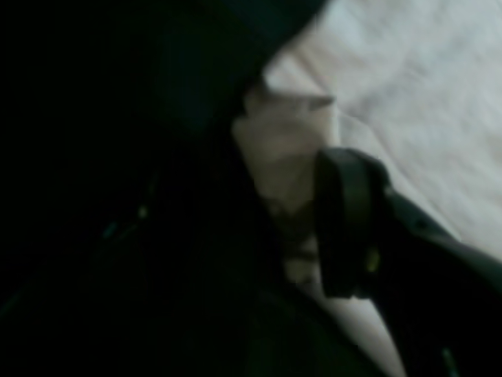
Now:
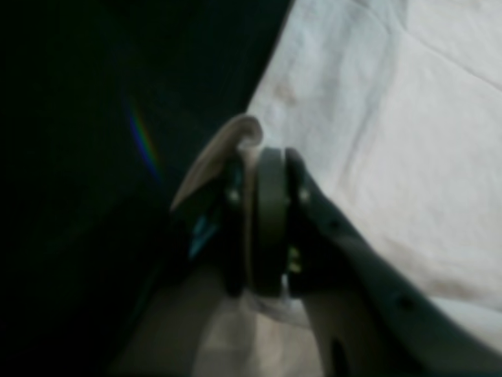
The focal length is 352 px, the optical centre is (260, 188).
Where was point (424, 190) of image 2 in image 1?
out of view
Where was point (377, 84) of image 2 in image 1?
out of view
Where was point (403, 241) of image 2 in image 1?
out of view
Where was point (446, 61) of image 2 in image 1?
out of view
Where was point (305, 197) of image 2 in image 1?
on the gripper
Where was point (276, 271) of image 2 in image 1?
on the gripper
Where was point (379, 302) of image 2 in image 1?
on the gripper
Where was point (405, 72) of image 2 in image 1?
out of view
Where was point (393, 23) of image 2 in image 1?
out of view
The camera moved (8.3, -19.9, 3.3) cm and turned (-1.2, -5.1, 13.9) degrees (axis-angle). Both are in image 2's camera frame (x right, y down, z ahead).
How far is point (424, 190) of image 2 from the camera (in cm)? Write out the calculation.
In image 1: out of view, so can't triangulate
Depth ≈ 18.9 cm
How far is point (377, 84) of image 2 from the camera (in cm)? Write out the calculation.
In image 1: out of view, so can't triangulate
Depth ≈ 19.4 cm
